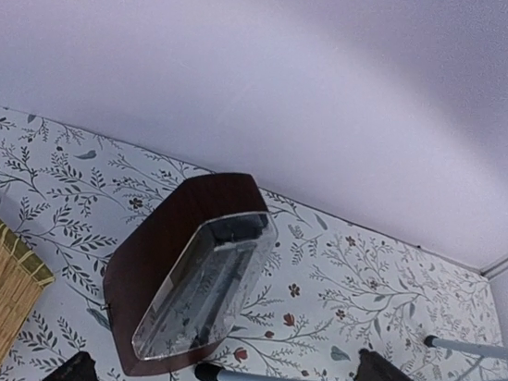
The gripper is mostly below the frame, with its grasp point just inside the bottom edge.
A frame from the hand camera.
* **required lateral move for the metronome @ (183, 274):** left
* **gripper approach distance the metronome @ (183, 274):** 57 mm
